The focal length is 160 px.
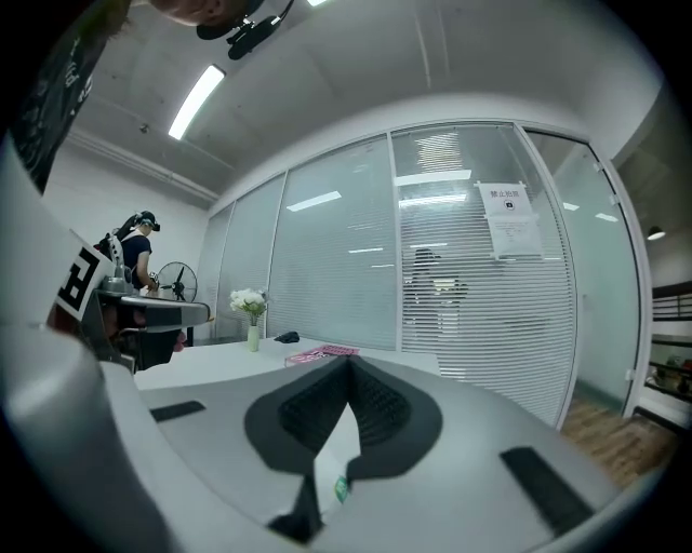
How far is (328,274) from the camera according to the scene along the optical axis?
1122mm

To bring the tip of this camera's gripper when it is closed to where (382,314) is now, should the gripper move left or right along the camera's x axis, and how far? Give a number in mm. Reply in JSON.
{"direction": "right", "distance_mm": 202}

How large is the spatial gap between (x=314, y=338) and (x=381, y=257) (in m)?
0.712

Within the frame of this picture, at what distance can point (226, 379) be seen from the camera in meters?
0.388

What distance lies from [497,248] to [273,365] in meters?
1.229

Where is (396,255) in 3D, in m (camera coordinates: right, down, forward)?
(0.283, -0.124, 0.942)

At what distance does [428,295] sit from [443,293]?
0.269ft

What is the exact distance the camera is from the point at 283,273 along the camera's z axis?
1.312m

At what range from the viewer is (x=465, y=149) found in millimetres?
841

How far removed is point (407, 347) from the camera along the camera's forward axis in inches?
32.53

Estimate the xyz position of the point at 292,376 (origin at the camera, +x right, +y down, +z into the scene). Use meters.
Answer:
(-0.029, 0.052, 0.075)

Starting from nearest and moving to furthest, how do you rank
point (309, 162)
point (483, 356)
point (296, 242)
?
point (483, 356) < point (296, 242) < point (309, 162)

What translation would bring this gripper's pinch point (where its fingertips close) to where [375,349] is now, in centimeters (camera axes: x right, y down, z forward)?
(16.2, 36.6, 77.4)

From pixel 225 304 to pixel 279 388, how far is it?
2221 mm

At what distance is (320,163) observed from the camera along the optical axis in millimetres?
1384

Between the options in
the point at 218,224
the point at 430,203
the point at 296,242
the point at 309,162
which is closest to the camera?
the point at 430,203

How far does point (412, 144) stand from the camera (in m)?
1.018

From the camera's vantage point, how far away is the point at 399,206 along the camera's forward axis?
980mm

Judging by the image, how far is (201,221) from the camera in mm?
2498

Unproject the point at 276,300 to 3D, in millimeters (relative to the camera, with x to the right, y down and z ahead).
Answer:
(-608, 207, 1302)

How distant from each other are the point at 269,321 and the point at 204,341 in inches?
62.62

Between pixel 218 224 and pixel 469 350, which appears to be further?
pixel 218 224

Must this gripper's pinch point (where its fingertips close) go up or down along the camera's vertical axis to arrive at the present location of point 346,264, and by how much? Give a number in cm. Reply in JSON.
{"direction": "up", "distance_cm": 13.4}

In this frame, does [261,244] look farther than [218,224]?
No

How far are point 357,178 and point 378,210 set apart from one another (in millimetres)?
369

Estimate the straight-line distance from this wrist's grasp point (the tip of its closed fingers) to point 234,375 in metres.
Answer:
0.562

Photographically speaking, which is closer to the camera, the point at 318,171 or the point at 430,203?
the point at 430,203
